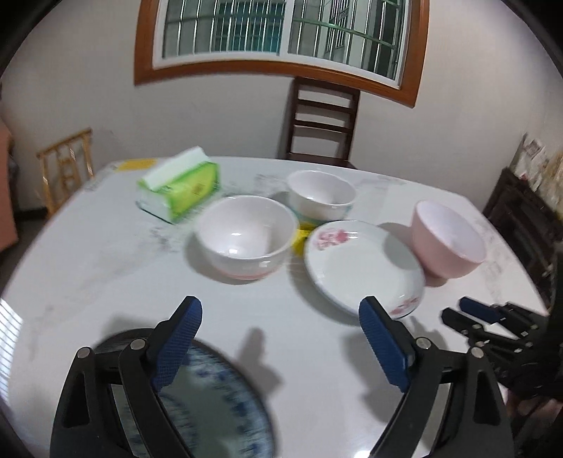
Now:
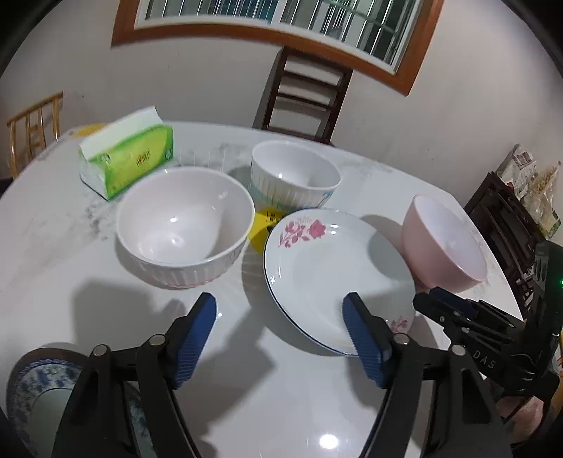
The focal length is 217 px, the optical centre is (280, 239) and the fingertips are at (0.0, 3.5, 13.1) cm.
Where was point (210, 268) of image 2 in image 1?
[268, 264]
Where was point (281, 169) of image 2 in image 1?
[311, 192]
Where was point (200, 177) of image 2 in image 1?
[253, 203]
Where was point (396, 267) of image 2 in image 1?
[407, 261]
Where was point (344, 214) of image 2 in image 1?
[362, 223]
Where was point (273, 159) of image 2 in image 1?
[305, 185]
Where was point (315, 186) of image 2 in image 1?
[338, 203]
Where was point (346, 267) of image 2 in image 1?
[366, 263]
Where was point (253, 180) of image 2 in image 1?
[290, 202]
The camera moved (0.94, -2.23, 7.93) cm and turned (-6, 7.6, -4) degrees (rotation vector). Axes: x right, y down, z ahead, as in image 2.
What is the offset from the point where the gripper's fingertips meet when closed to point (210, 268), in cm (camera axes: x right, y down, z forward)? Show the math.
In image 1: (268, 264)
Lens distortion: too large to triangulate
Depth ≈ 14.7 cm
Right of the camera ≈ -5.0 cm
Down from the camera ≈ 2.1 cm
From the fingertips = (right, down, depth) − fingertips = (-5.0, 2.1, 14.7) − (0.0, 3.5, 13.1) = (-5.0, -1.4, 1.6) cm
Is that point where the fingertips would close? no
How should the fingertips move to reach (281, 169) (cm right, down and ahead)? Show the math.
In image 1: (311, 192)
Lens distortion: small
With the camera's turn undone = (311, 192) rotated by (6, -7.6, 4) degrees = (287, 170)
Parallax in x = 287 − 281 = 6 px, too small to triangulate
Depth ≈ 30.6 cm
Right of the camera ≈ 0.1 cm
Down from the camera ≈ -10.2 cm
From the fingertips = (right, down, depth) − fingertips = (0.1, -10.2, 30.6) − (0.0, 3.5, 13.1) = (0.1, -13.7, 17.5) cm
Is that point where the fingertips would close? no
